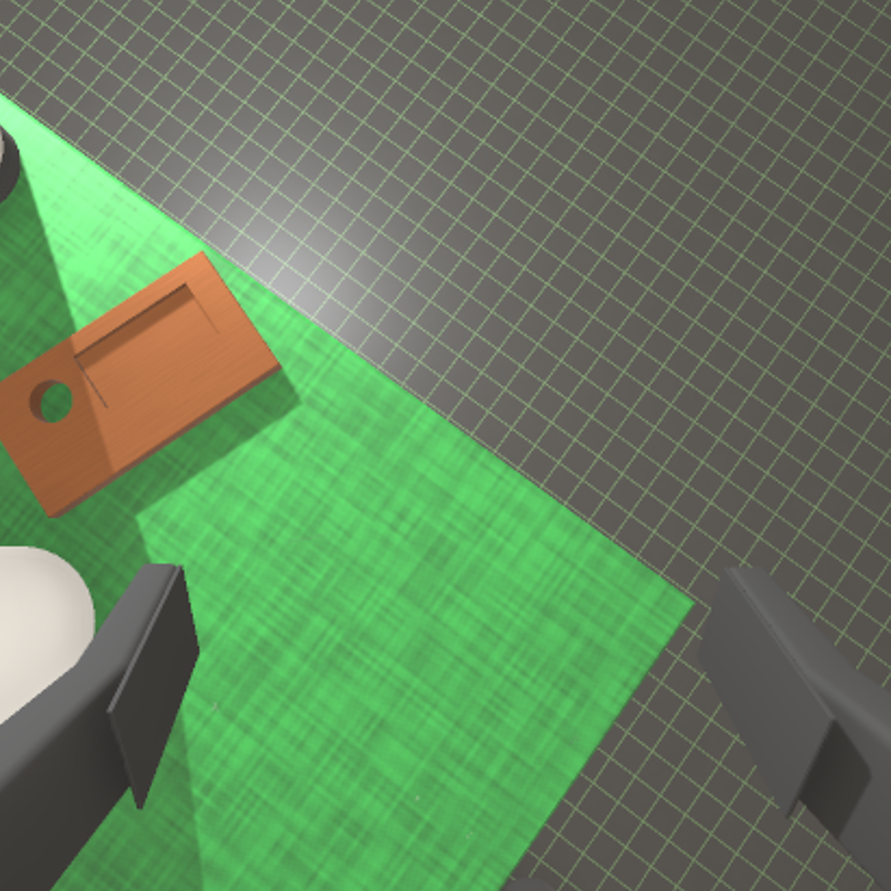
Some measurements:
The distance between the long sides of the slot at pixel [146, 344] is 3.1 cm.
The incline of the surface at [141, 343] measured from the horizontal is 0 degrees.
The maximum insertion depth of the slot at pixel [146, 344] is 0.4 cm.
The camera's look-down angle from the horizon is 83 degrees.
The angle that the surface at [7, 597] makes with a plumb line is 3 degrees.
